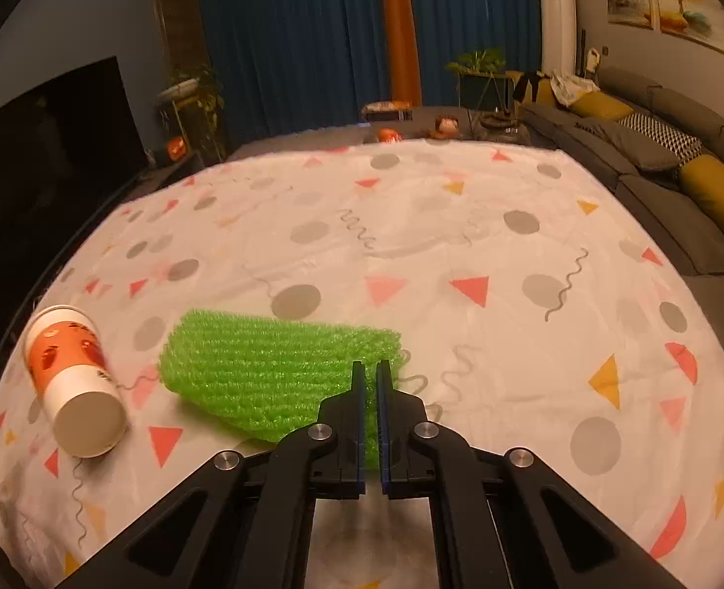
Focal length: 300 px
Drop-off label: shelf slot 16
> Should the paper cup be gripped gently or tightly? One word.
Gently
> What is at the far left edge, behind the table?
A large black screen
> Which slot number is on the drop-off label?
Slot 16
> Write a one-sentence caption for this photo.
A robot gripper reaches toward a green mesh cloth on a table in a living room.
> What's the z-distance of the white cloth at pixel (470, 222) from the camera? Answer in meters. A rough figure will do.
0.2 meters
